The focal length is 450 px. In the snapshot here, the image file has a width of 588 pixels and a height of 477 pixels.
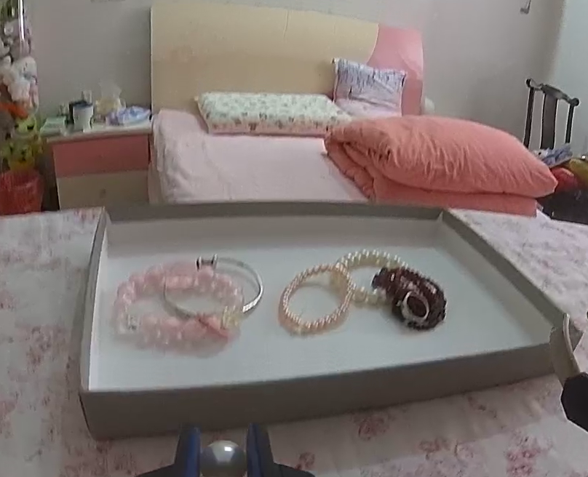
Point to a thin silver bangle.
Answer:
[251,290]

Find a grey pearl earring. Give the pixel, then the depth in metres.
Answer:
(222, 459), 0.107 metres

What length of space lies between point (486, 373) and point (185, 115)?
200.4 centimetres

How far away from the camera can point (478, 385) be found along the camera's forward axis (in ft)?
0.82

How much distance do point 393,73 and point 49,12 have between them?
1.78 m

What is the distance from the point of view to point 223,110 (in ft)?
6.10

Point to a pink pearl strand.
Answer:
(316,305)

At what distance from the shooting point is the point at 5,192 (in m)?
1.65

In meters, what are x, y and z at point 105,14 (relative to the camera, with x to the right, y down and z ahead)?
(-0.850, -1.149, 1.862)

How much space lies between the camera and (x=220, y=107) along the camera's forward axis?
187.0 cm

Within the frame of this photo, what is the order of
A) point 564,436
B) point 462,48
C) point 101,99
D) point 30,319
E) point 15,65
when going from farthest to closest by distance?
point 462,48 > point 101,99 > point 15,65 > point 30,319 > point 564,436

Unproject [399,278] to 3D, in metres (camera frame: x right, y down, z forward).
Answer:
(0.080, 0.028, 0.332)

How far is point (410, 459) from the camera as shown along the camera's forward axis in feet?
0.67

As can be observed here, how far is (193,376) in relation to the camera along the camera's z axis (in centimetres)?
23.5

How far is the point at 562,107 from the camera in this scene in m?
2.45

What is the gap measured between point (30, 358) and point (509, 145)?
1.56m

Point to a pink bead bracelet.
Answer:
[167, 315]

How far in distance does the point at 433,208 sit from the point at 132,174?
5.662 ft

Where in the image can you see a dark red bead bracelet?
(415, 301)

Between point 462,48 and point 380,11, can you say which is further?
point 462,48

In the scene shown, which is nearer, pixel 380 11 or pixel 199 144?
pixel 199 144

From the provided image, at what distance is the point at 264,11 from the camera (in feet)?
6.78
